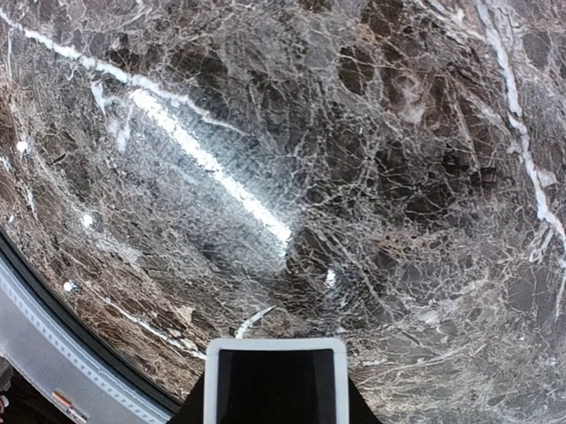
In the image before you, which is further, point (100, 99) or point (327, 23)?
point (100, 99)

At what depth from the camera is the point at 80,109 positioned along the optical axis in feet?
0.470

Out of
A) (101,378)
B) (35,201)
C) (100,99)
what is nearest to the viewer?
(100,99)

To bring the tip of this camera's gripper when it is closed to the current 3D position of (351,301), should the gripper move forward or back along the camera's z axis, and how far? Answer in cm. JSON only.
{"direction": "forward", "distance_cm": 6.0}

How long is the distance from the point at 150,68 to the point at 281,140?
0.073 m

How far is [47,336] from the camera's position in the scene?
282mm

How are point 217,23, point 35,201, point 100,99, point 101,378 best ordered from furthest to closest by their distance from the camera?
point 101,378, point 35,201, point 100,99, point 217,23

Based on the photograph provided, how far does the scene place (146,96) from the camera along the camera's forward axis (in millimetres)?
132

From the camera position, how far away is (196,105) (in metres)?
0.129

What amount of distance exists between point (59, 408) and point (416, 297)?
0.767 m

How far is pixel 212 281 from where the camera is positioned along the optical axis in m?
0.170

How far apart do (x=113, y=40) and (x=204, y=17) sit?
5.3cm

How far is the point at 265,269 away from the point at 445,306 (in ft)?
0.332

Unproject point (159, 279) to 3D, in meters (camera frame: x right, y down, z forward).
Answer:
(-0.073, 0.043, 0.181)

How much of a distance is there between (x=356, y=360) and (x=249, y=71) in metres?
0.175

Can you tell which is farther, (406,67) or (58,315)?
(58,315)

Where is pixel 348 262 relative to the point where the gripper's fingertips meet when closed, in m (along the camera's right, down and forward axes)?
(0.036, -0.027, 0.051)

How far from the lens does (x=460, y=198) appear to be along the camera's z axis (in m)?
0.118

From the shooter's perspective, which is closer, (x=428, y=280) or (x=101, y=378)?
(x=428, y=280)

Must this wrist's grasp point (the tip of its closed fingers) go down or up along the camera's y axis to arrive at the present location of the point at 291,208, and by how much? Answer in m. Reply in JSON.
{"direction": "up", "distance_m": 0.054}

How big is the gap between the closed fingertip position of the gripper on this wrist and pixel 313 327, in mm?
79

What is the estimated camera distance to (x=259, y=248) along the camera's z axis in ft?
0.500

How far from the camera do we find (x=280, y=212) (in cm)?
14.1

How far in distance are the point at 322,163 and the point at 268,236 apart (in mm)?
45

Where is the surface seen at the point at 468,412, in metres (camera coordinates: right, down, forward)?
(0.161, 0.166, 0.178)

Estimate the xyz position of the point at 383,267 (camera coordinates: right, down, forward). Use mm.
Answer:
(53, 27, 141)

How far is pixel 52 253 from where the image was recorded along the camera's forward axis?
206mm
